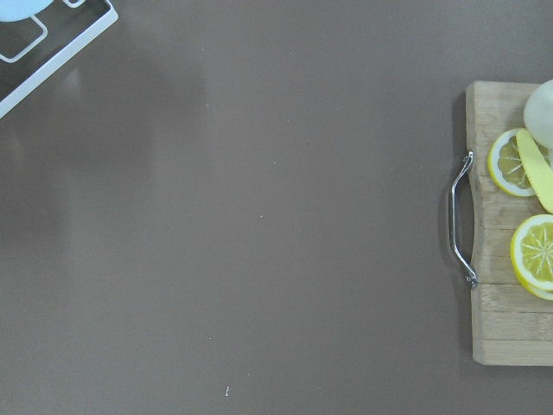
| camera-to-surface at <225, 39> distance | 0.35 m |
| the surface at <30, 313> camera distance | 0.32 m |
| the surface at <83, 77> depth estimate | 0.34 m |
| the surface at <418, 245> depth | 0.34 m |
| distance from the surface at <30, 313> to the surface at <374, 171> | 0.30 m |
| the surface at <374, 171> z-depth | 0.34 m |
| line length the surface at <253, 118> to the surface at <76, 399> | 0.26 m |
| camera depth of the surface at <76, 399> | 0.31 m |
